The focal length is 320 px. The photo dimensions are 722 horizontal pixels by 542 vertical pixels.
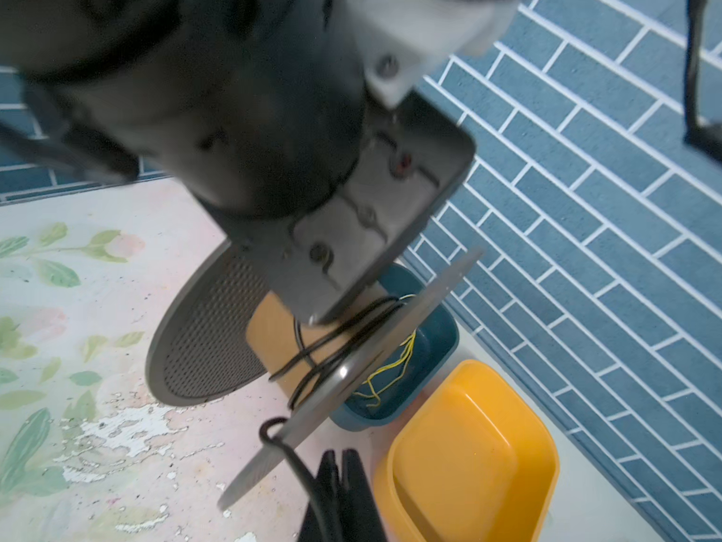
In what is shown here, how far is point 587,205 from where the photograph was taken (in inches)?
18.27

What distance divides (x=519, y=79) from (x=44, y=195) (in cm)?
71.3

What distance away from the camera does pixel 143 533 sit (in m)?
0.257

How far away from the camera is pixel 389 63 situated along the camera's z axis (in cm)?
8.4

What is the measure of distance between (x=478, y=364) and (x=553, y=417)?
0.232 m

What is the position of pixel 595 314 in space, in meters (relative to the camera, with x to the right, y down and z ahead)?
(0.343, 0.061, 0.497)

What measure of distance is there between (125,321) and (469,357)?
1.686 feet

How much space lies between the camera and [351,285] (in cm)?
8.7

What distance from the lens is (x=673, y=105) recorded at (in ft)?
1.279

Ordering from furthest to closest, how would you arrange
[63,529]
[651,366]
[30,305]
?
[651,366] → [30,305] → [63,529]

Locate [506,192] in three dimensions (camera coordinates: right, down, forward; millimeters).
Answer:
(225, -112, 523)

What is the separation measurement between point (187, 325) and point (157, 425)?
0.246 meters

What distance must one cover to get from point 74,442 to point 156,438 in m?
0.069

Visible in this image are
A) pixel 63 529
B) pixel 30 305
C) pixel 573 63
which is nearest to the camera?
pixel 63 529

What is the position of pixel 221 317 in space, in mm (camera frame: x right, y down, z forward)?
(-72, 23, 158)

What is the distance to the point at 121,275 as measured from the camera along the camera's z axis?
388 millimetres

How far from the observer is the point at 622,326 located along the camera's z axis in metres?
0.480

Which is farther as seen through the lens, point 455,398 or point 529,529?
point 455,398

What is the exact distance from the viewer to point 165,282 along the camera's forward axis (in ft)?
1.342

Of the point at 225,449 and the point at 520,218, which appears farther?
the point at 520,218

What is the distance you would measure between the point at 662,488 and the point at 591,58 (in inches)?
23.10

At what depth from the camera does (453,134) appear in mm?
88

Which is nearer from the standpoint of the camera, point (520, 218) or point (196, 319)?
point (196, 319)
